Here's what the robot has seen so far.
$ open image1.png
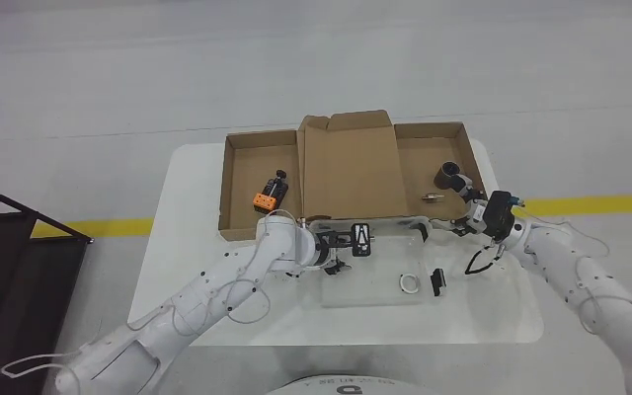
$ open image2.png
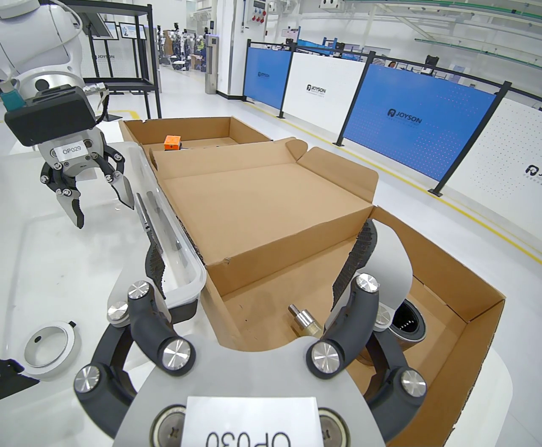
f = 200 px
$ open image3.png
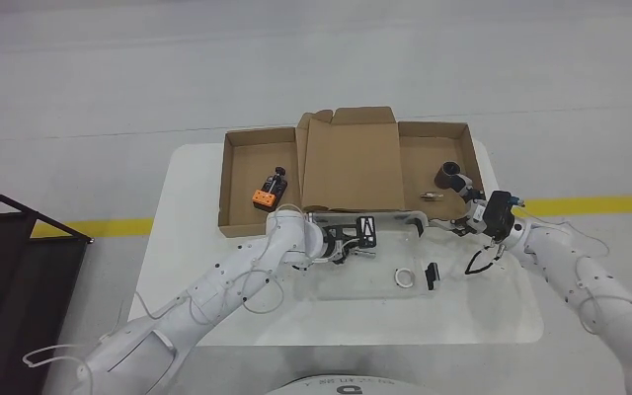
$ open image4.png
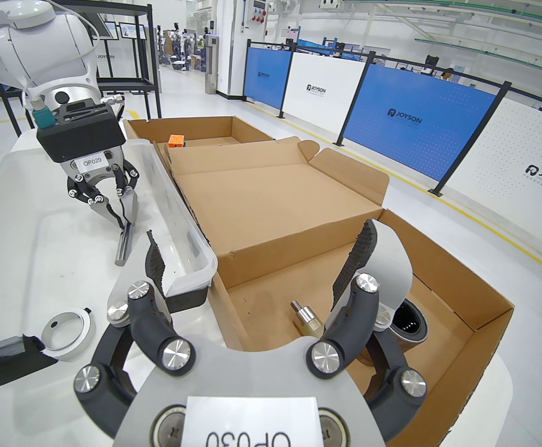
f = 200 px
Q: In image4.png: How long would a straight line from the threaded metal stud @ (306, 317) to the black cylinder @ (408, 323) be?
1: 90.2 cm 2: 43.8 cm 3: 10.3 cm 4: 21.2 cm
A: 3: 10.3 cm
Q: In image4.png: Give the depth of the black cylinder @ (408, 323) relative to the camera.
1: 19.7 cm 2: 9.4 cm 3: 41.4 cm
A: 1: 19.7 cm
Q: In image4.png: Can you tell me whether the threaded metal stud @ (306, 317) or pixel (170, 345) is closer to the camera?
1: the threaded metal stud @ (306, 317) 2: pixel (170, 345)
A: 2: pixel (170, 345)
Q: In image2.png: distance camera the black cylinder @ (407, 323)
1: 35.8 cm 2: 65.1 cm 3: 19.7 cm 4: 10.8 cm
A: 3: 19.7 cm
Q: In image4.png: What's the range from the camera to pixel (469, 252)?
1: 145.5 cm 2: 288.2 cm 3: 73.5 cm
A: 1: 145.5 cm
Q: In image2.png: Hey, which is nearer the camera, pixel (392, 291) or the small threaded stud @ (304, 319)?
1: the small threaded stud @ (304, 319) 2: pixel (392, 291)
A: 2: pixel (392, 291)
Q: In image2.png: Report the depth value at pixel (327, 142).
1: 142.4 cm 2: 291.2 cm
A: 2: 291.2 cm
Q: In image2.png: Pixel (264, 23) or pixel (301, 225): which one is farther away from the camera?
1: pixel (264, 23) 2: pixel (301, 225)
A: 1: pixel (264, 23)
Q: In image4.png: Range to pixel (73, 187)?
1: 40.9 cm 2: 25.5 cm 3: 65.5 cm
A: 2: 25.5 cm
